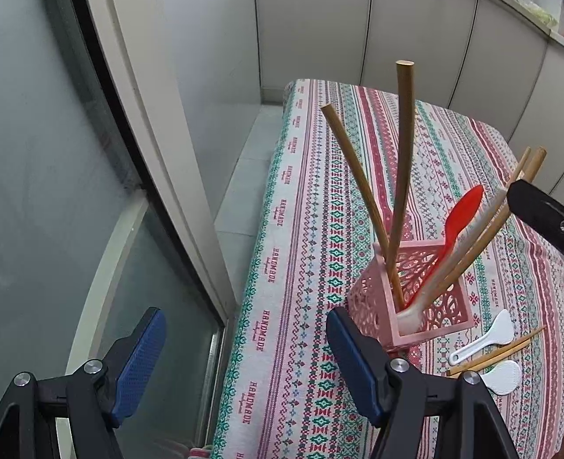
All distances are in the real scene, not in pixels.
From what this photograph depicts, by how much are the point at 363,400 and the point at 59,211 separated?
16.3cm

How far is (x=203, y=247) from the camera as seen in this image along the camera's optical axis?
30.3cm

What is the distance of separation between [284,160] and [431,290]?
0.926 feet

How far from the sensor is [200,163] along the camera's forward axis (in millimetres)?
577

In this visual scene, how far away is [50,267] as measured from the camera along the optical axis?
102 mm

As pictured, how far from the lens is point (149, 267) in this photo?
7.64 inches

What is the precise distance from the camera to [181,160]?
217mm

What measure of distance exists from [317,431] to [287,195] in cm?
27.6

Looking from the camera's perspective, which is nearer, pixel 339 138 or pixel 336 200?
pixel 339 138

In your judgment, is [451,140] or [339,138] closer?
[339,138]

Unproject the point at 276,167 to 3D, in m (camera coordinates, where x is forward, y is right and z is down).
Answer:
(0.394, -0.008, -0.092)

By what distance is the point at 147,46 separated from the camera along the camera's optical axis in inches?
5.05

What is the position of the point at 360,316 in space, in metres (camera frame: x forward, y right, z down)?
(0.225, 0.072, 0.076)

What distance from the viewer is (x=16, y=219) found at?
7.8 centimetres

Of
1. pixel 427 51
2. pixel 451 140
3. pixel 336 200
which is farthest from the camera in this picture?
pixel 427 51

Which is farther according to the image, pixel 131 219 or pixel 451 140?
pixel 451 140

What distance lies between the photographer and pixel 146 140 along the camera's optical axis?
15.7 centimetres

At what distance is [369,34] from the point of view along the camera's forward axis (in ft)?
2.486

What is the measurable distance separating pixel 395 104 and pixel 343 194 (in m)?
0.347

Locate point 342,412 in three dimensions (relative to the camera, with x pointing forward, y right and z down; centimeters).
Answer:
(20.8, 6.3, 17.0)

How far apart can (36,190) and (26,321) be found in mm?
67

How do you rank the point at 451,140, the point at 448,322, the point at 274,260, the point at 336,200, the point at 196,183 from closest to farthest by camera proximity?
the point at 448,322 → the point at 196,183 → the point at 274,260 → the point at 336,200 → the point at 451,140

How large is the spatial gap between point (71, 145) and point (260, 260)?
0.221 meters
